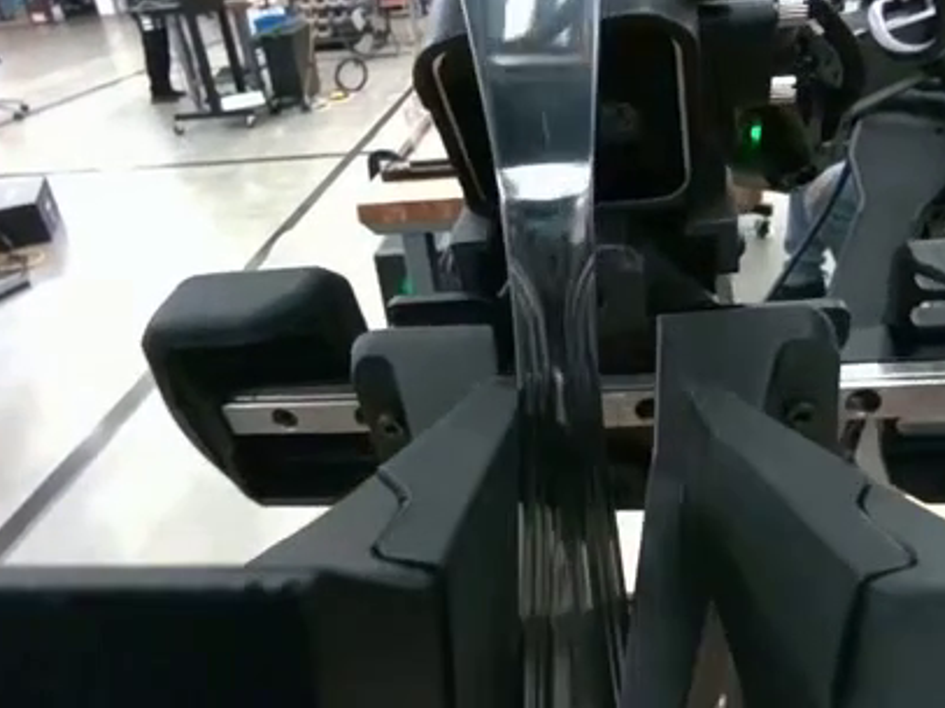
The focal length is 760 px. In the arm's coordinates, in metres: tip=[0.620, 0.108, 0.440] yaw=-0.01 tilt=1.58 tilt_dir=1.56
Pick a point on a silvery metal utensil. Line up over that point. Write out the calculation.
Silvery metal utensil: at (543, 289)
Spot straight below the gripper: (617, 427)
Gap right in the picture: about -0.008 m
Gap up in the picture: about 0.003 m
Picture right, in the arm's axes = (cos(yaw), sin(yaw)) = (cos(-0.01), sin(-0.01)) = (1.000, -0.010)
Picture up, in the arm's axes = (-sin(yaw), cos(yaw)) = (0.010, 1.000)
Move = gap right * picture right + gap up * picture up = -0.008 * (1.000, -0.010) + 0.003 * (0.010, 1.000) = (-0.008, 0.003) m
Goal = tip + move = (0.620, 0.108) + (-0.008, 0.003) = (0.612, 0.111) m
Distance to move = sqrt((-0.008)^2 + 0.003^2) = 0.009 m
Lined up already (within 0.02 m)? 0.009 < 0.02, so yes
